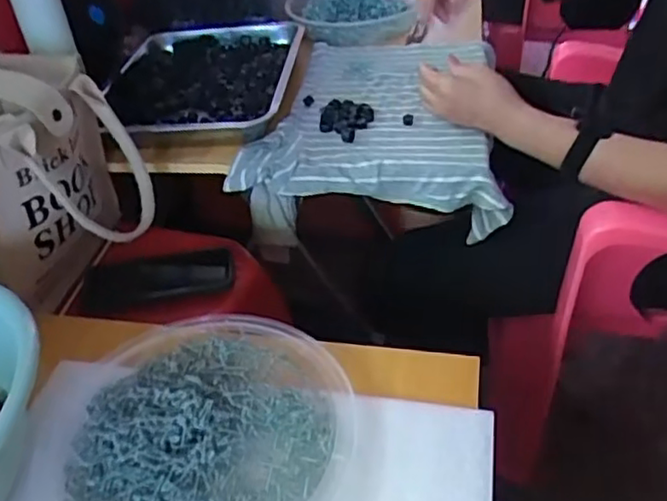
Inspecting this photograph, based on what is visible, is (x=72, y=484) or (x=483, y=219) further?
(x=483, y=219)

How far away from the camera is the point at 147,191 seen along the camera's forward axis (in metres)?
0.737

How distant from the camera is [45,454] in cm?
52.1

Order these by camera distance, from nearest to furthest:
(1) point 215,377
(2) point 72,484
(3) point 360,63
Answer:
(2) point 72,484, (1) point 215,377, (3) point 360,63

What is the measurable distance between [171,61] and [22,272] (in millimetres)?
442

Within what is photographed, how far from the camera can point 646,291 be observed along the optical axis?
2.643 ft

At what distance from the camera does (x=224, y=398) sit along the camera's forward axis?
0.548 m

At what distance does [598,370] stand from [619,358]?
0.043m

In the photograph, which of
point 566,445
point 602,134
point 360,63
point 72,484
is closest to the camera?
point 72,484

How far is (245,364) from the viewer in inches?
22.89

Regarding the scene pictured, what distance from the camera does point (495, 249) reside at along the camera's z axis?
2.609 ft

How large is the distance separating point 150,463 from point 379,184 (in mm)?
398

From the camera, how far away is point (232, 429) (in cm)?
52.6

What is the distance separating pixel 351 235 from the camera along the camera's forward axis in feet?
3.940

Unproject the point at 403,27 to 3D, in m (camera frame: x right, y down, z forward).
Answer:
(0.103, -0.328, 0.972)

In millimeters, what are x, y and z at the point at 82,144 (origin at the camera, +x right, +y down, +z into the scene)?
(-287, -121, 750)

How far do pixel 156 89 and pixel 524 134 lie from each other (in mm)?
491

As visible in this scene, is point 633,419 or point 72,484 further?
point 633,419

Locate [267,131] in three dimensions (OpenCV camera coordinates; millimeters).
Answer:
(-80, -144, 797)

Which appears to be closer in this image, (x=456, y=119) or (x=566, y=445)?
(x=456, y=119)

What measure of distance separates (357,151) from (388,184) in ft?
0.185

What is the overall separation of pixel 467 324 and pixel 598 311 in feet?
0.528

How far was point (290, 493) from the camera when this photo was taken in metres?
0.479
